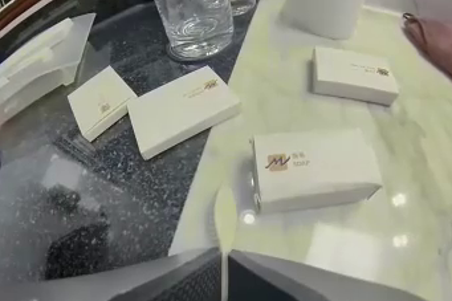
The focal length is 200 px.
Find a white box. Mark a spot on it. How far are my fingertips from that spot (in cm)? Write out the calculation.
Where the fingertips would meet: pixel (215, 237), depth ~ 10.7 cm
White box: pixel (194, 101), depth ~ 15.4 cm
Forward = object depth - fingertip depth = 15.4 - 10.7 = 4.7 cm
Right of the fingertips ~ -1.9 cm
Down from the fingertips ~ -8.6 cm
Total distance = sqrt(forward**2 + right**2 + down**2) = sqrt(4.7**2 + (-1.9)**2 + (-8.6)**2) = 10.0 cm
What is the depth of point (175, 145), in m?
0.151
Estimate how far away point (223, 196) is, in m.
0.123
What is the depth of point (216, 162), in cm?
13.9
